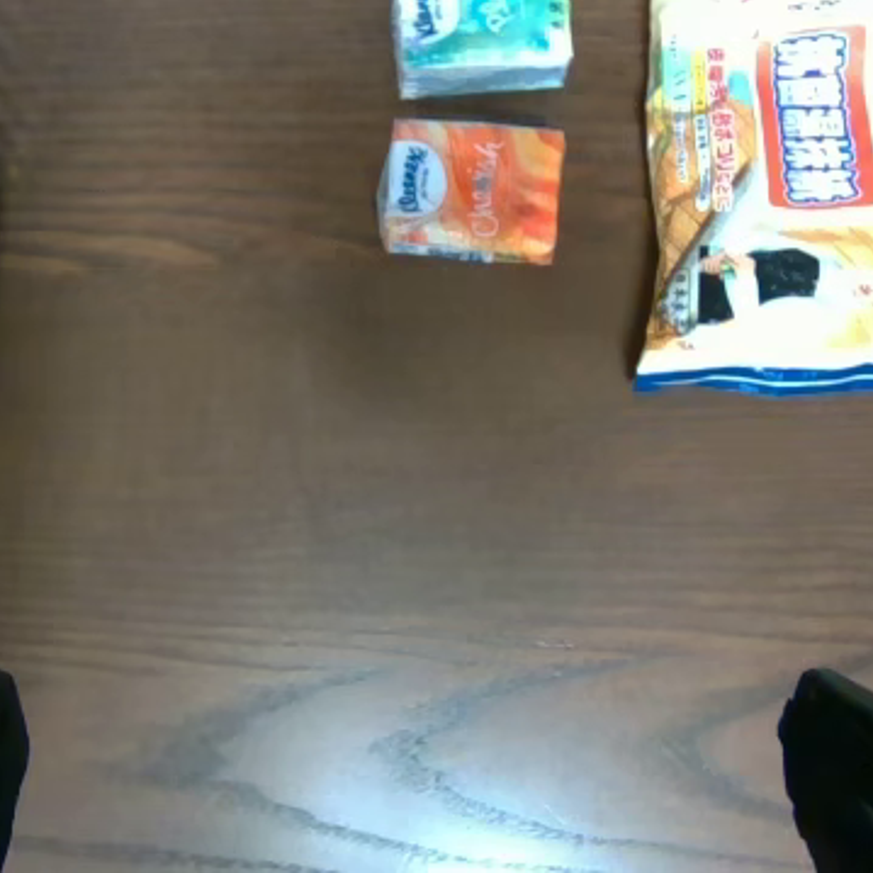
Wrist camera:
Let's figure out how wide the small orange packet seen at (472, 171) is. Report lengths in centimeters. 7.3 centimeters
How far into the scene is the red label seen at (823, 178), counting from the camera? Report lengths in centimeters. 31.0 centimeters
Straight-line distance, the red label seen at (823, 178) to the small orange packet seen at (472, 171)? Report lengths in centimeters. 13.8 centimeters
